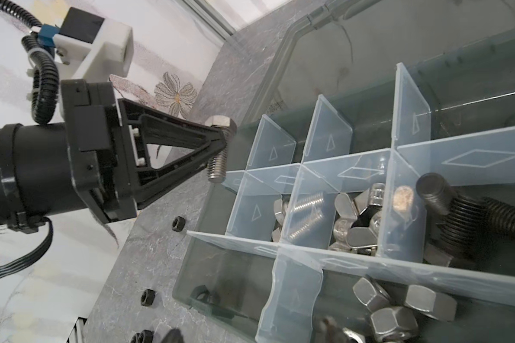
Q: Do you think the silver nuts at [406, 319] or the wing nuts at [357, 223] is closer to the camera?
A: the silver nuts
